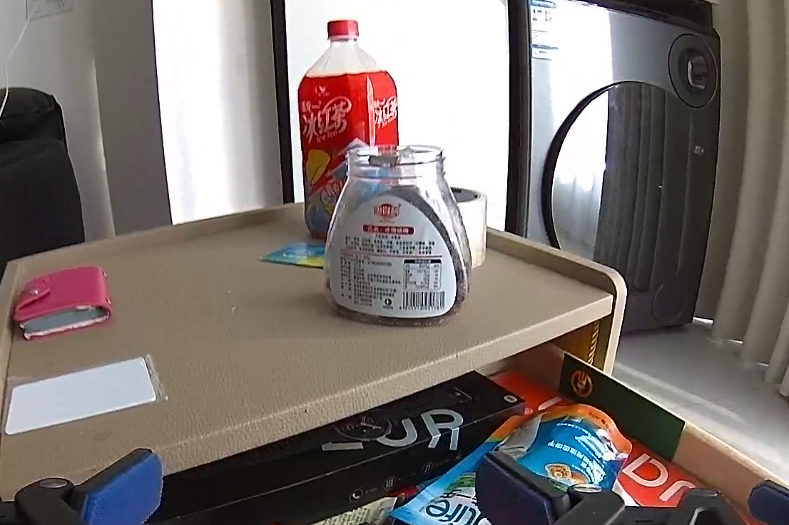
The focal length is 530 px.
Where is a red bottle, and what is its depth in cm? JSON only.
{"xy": [350, 127], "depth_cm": 46.0}
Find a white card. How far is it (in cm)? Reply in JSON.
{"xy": [79, 394], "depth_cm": 27.5}
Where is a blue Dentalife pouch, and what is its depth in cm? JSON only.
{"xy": [585, 443], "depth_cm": 28.3}
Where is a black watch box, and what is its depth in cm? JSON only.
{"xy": [325, 476], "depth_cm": 28.6}
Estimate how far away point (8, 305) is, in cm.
37.6
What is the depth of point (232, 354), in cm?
31.5
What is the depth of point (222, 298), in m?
0.400
